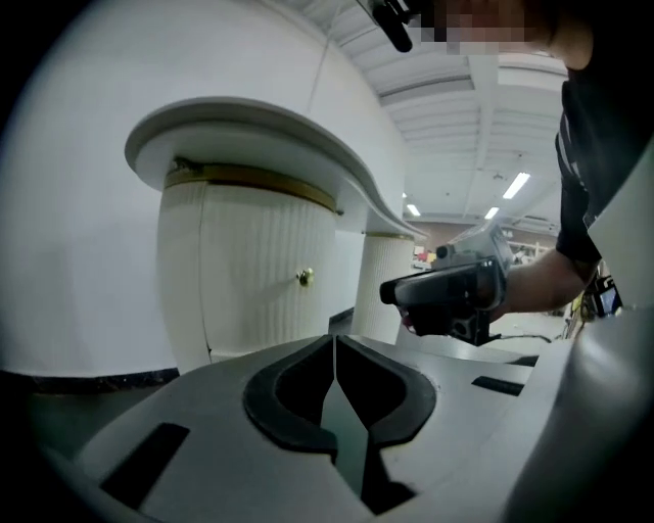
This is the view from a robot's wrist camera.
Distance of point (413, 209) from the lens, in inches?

196.6

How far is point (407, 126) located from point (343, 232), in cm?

217.8

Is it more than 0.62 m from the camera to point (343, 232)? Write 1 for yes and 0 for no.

1

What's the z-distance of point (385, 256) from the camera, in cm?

73.4

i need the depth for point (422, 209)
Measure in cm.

554.8

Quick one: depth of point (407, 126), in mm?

1737

